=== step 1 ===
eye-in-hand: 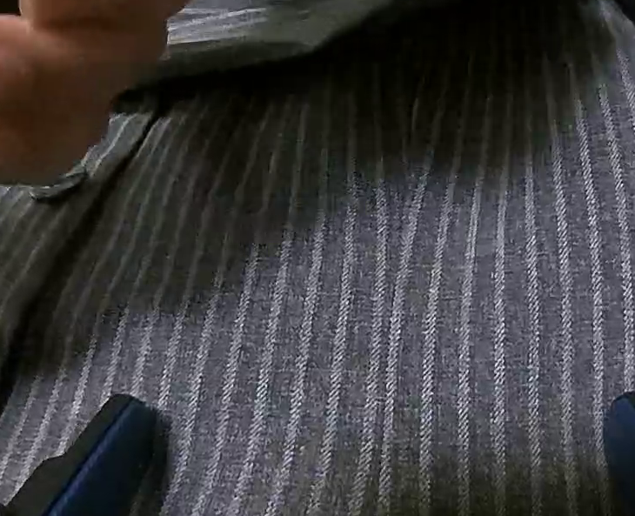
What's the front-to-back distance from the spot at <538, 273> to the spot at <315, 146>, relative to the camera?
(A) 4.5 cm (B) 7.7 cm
(A) 4.5 cm
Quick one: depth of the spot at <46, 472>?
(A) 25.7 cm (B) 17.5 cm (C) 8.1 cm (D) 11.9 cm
(C) 8.1 cm
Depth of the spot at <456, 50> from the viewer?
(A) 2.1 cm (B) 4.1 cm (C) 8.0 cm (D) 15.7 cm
(D) 15.7 cm
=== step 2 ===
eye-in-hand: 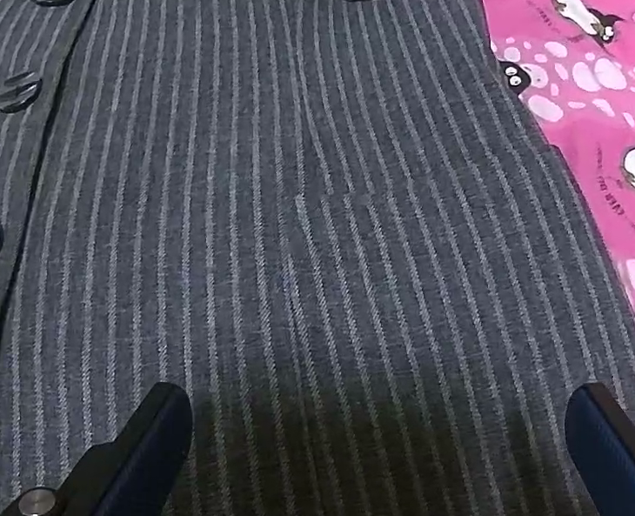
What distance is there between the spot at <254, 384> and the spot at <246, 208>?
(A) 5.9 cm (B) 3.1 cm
(A) 5.9 cm
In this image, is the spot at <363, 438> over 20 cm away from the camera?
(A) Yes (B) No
(B) No
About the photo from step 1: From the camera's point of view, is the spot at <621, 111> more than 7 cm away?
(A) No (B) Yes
(B) Yes
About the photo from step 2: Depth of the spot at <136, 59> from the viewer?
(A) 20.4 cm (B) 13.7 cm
(A) 20.4 cm
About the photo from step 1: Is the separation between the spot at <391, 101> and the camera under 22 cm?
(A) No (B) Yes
(B) Yes
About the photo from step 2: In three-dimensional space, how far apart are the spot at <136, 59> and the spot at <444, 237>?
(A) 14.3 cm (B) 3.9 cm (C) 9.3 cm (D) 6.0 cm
(A) 14.3 cm
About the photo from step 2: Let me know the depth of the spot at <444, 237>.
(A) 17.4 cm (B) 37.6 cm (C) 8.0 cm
(A) 17.4 cm
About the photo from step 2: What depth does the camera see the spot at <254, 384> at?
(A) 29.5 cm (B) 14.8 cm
(B) 14.8 cm
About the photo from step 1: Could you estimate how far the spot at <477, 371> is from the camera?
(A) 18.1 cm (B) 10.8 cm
(B) 10.8 cm
